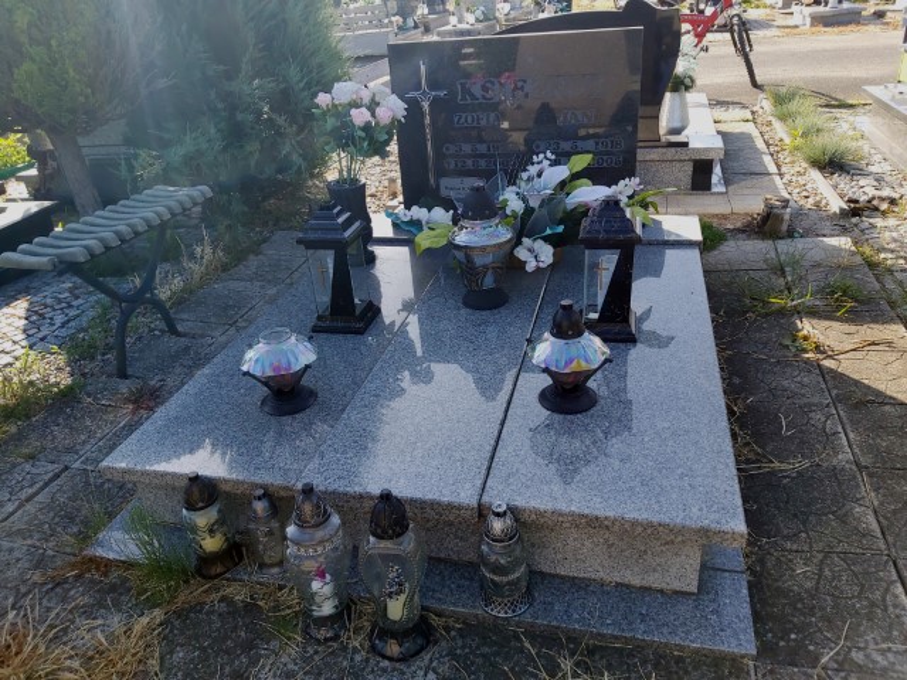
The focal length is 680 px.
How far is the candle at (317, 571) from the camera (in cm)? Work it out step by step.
Endpoints: (313, 484), (313, 638)
Physical size: about 30.5 cm
Size in the image = 638 - 484 = 154 px
Distance = focal length * physical size / size in the image = 680 * 30.5 / 154 = 134.7 cm
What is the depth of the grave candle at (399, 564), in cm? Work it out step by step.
Endpoints: (386, 489), (399, 661)
Physical size: about 33.2 cm
Size in the image = sqrt((399 - 386)^2 + (661 - 489)^2) = 172 px
Distance = focal length * physical size / size in the image = 680 * 33.2 / 172 = 131.3 cm
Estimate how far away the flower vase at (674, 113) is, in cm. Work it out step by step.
Endpoints: (671, 90), (671, 140)
Physical size: about 27.8 cm
Size in the image = 140 - 90 = 50 px
Distance = focal length * physical size / size in the image = 680 * 27.8 / 50 = 378.1 cm
